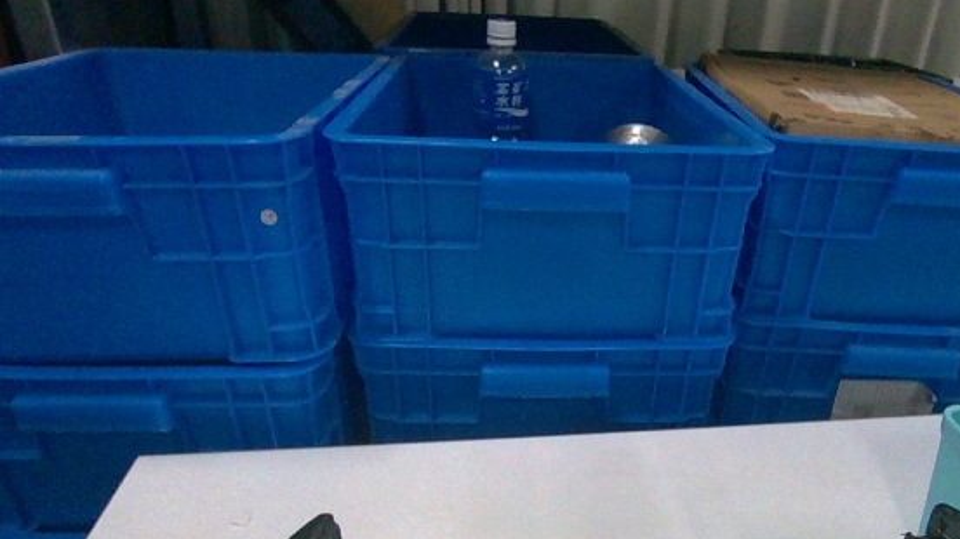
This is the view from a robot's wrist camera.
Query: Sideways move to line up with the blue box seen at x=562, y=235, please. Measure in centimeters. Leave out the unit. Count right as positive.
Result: -1.3
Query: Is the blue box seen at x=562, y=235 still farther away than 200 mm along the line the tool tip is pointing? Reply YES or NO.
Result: YES
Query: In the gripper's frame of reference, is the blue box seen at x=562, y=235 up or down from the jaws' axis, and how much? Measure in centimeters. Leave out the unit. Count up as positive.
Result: -11.1
